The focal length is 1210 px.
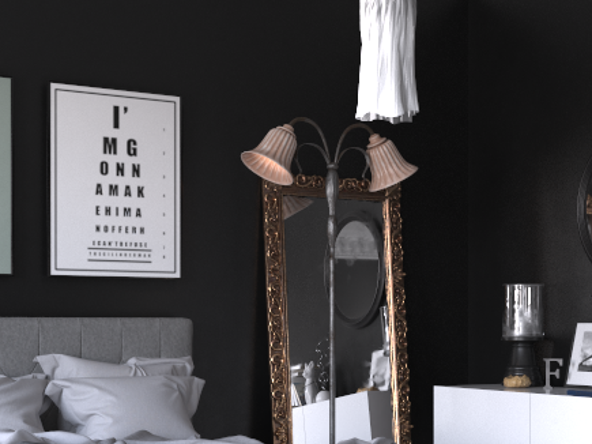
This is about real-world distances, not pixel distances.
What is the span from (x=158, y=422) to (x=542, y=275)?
8.78 ft

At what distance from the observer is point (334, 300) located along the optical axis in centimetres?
683

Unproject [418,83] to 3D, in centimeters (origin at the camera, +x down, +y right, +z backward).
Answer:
(-91, 81, -805)

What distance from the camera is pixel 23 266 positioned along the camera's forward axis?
22.0ft

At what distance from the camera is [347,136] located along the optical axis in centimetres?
776

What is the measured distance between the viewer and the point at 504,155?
785cm

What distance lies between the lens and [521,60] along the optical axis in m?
7.74

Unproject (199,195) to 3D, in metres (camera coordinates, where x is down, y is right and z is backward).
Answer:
(-0.15, -0.57, -7.24)

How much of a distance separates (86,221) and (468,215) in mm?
2674

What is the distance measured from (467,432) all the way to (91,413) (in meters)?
2.22

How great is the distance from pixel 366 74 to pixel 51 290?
3.68m

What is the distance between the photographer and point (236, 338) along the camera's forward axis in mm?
7278

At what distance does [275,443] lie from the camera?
23.5 feet

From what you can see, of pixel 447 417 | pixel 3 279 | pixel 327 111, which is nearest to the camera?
pixel 3 279

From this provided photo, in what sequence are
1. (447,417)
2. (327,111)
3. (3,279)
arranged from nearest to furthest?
(3,279) → (447,417) → (327,111)

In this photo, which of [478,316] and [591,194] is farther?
[478,316]

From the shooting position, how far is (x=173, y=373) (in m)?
6.78

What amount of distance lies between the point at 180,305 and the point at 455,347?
78.9 inches

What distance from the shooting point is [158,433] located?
241 inches

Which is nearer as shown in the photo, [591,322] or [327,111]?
[591,322]

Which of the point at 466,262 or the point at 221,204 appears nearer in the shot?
the point at 221,204

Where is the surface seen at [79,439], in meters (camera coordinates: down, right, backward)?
(0.97, -0.97, -5.44)

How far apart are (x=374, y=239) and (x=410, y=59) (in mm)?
4264
